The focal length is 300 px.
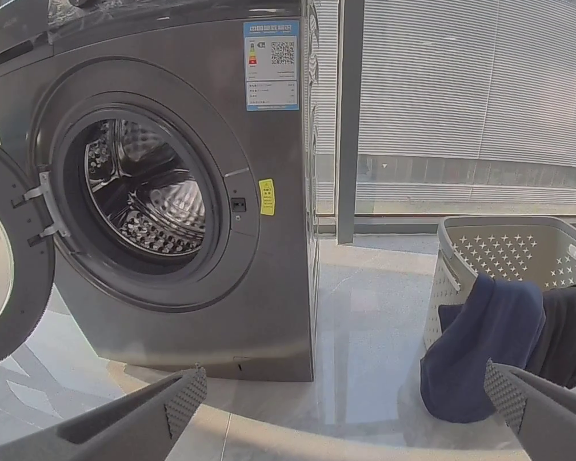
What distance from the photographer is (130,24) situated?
32.1 cm

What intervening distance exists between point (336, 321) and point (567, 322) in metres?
0.585

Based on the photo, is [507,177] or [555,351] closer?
[555,351]

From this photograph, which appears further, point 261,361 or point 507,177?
point 507,177

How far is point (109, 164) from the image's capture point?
61.1cm

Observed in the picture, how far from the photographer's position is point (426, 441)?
49.5 cm

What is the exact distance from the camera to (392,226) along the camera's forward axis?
1214 millimetres

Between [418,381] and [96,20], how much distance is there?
913 mm

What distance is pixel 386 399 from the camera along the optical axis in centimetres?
59.8

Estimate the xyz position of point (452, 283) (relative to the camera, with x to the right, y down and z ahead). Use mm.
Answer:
(311, 104, 511)

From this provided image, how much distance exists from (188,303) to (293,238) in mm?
258

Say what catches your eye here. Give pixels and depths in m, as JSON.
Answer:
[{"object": "drum", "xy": [139, 183], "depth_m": 0.652}]

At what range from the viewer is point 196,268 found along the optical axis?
1.678 feet

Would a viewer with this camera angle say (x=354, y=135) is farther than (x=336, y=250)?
No

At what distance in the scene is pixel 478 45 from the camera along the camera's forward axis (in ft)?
2.891

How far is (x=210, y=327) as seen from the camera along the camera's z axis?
1.910 ft

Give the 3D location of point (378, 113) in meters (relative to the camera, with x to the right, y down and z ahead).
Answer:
(0.343, -0.460, 1.075)

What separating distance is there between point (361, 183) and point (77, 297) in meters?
1.061
